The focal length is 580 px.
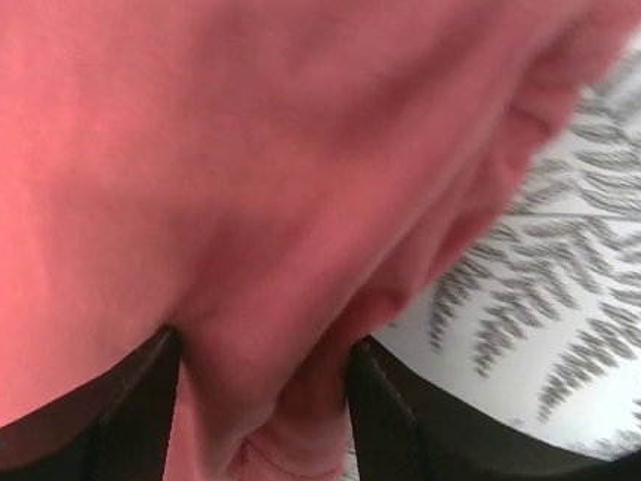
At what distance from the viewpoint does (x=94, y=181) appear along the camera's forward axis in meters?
0.119

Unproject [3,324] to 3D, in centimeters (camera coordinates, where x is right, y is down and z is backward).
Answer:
(-7.7, 2.0, -13.4)

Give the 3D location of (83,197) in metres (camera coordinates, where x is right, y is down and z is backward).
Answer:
(-0.051, -0.009, -0.121)

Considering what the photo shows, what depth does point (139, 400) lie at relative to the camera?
10.1 cm

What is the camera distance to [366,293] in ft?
0.428

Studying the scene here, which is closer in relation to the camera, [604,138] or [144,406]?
[144,406]

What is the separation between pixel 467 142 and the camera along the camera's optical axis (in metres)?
0.113

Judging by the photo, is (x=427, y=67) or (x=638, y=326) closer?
(x=427, y=67)

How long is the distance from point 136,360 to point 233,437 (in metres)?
0.036

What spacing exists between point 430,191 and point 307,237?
0.084 feet

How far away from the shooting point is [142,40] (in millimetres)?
107

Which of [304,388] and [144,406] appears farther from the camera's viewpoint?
[304,388]

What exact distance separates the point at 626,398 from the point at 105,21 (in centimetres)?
14.0

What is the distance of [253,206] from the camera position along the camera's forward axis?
11.8 centimetres

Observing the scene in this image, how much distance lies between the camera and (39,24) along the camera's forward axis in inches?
4.35

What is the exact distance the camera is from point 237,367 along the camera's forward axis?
0.424ft

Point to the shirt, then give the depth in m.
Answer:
[265,394], 0.132 m

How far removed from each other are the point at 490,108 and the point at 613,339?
6.4cm
